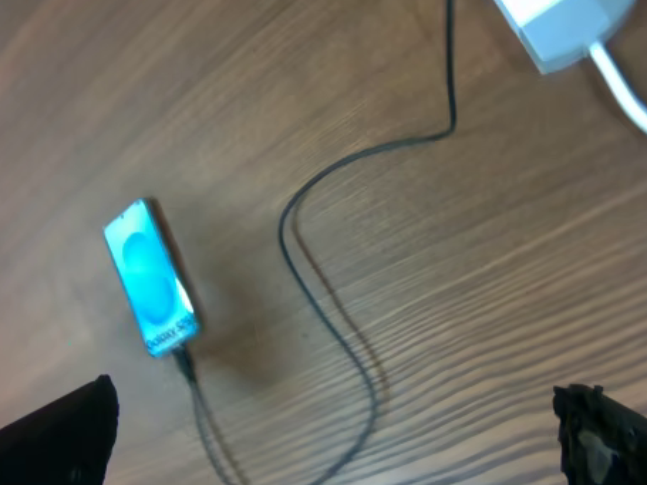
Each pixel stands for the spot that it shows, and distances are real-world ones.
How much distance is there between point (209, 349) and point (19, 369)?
0.950 ft

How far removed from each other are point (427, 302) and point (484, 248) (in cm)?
5.7

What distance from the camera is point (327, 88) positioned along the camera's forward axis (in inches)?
14.94

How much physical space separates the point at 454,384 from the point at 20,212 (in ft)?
1.741

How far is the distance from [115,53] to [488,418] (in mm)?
499

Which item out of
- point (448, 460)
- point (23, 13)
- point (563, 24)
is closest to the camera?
point (563, 24)

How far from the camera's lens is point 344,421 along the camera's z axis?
36.8 centimetres

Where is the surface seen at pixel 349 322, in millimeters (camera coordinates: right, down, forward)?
(21, 63, 368)

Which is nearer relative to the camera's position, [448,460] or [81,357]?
[448,460]

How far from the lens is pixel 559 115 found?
301 mm

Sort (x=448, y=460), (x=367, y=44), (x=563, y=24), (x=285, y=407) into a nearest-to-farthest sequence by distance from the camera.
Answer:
(x=563, y=24) < (x=448, y=460) < (x=367, y=44) < (x=285, y=407)

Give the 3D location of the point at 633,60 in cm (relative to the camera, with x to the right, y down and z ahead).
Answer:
(19.7, -11.6, 28.2)

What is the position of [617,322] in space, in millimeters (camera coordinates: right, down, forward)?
(187, 51, 285)

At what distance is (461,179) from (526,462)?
20.0 cm

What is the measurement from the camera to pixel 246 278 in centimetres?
41.2

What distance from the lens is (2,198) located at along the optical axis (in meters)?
0.580

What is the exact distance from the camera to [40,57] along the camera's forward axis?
55.1 centimetres

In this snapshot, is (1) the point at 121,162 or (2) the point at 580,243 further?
(1) the point at 121,162

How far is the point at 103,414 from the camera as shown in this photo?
0.300 ft

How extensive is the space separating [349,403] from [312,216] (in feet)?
0.501

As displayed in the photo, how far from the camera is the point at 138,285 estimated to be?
0.461 metres

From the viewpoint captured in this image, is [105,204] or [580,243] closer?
[580,243]

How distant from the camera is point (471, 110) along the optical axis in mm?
327
